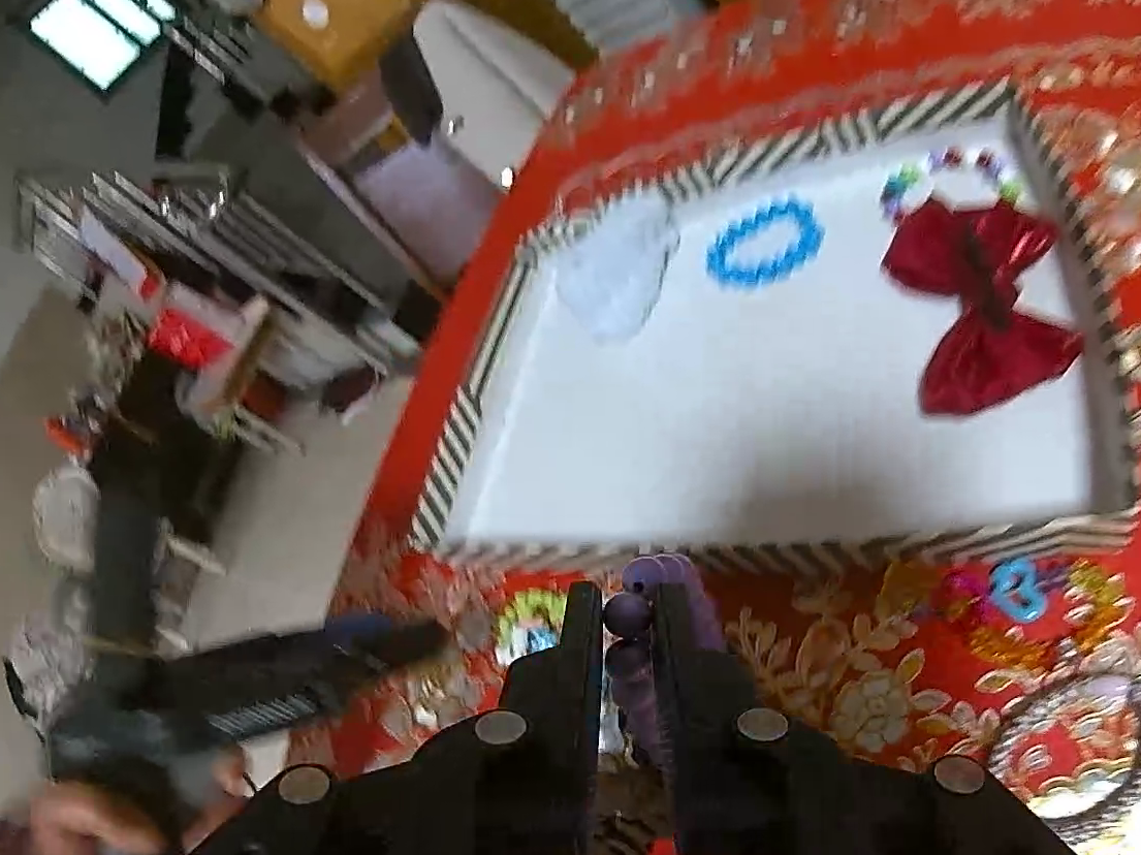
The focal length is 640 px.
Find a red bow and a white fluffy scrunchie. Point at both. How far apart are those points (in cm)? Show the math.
Red bow: pixel (978, 306), depth ≈ 21.4 cm
White fluffy scrunchie: pixel (616, 276), depth ≈ 33.7 cm
Gap across the image ≈ 14.4 cm
Depth gap = 33.7 − 21.4 = 12.3 cm
Straight-line distance = √(gap across the image² + depth gap²) = √(14.4² + 12.3²) = 18.9 cm
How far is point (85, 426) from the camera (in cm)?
268.2
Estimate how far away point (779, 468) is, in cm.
25.7
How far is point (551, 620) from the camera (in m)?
0.28
